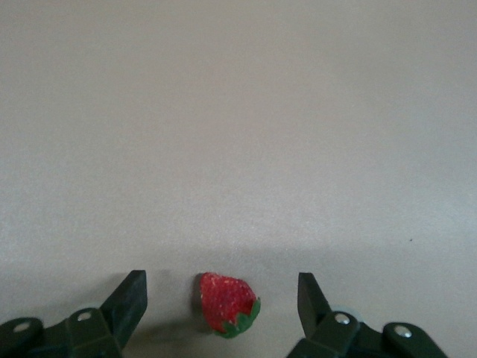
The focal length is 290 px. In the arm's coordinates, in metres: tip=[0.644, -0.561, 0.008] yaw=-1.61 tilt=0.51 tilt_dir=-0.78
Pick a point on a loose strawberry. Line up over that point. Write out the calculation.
Loose strawberry: at (228, 304)
Going straight down, the gripper lands at: (222, 291)
Gap right in the image ≈ 0.000 m
Gap up in the image ≈ -0.006 m
Image right, in the arm's axes = (cos(yaw), sin(yaw)) = (cos(-1.61), sin(-1.61)) = (-0.039, -0.999)
Image up, in the arm's axes = (-sin(yaw), cos(yaw)) = (0.999, -0.039)
Move = gap right * image right + gap up * image up = 0.000 * (-0.039, -0.999) + (-0.006) * (0.999, -0.039) = (-0.006, 0.000) m
New position = tip + move = (0.644, -0.561) + (-0.006, 0.000) = (0.638, -0.561) m
Length of the move = sqrt((-0.006)^2 + 0.000^2) = 0.006 m
Lined up already (within 0.02 m)? 0.006 < 0.02, so yes
